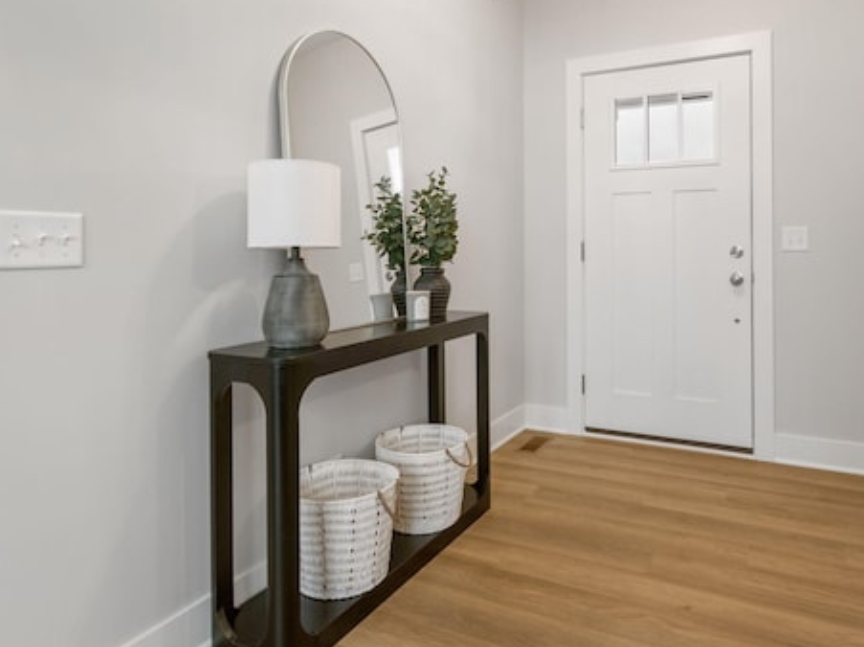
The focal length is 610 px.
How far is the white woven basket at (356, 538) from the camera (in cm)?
173.8
